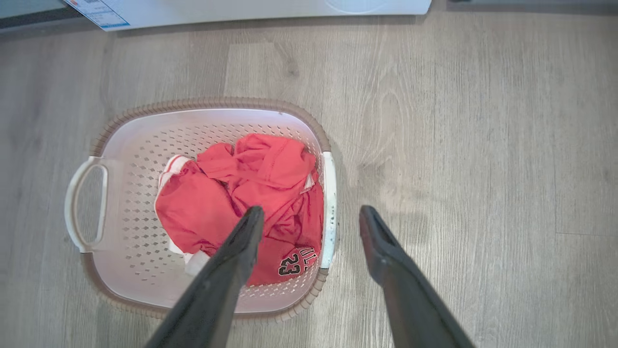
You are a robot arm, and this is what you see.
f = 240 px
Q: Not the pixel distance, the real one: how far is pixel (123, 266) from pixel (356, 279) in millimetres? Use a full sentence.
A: Going straight from pixel (123, 266) to pixel (356, 279) covers 322 mm.
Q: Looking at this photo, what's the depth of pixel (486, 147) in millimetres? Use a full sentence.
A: Seen from the camera, pixel (486, 147) lies at a depth of 357 mm.
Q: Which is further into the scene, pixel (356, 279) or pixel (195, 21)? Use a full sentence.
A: Comparing pixel (356, 279) with pixel (195, 21), the object at greater depth is pixel (195, 21).
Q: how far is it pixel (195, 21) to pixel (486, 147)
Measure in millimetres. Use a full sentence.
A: Pixel (195, 21) and pixel (486, 147) sit about 526 mm from each other.
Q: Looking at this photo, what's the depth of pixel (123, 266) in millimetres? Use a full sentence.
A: Seen from the camera, pixel (123, 266) lies at a depth of 304 mm.
